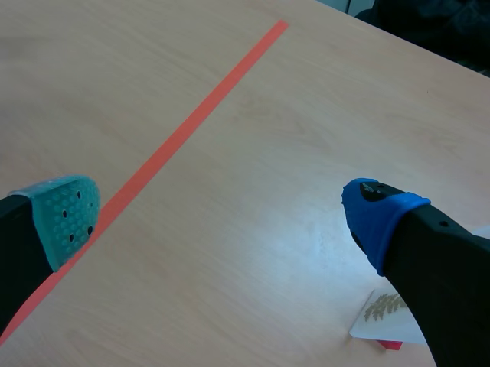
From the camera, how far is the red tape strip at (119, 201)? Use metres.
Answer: 0.336 m
